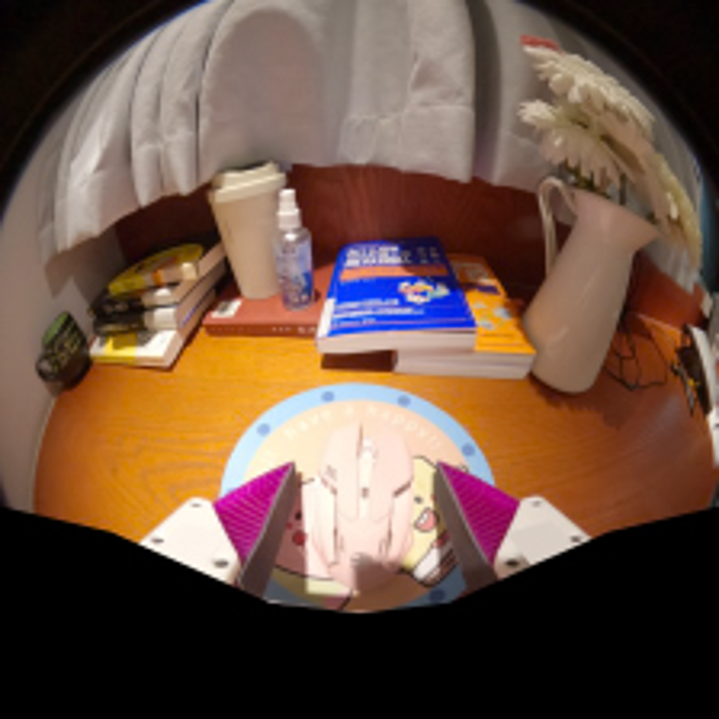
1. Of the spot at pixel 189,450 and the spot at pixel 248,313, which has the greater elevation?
the spot at pixel 248,313
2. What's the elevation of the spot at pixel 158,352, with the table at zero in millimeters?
about 25 mm
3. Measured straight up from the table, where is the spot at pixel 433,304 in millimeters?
about 59 mm
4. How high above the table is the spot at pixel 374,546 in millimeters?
about 39 mm
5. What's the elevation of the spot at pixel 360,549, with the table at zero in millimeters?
about 38 mm
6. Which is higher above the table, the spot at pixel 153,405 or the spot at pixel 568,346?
the spot at pixel 568,346
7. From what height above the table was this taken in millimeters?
about 212 mm
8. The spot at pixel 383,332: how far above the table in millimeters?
about 52 mm
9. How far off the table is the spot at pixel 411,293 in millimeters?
about 56 mm
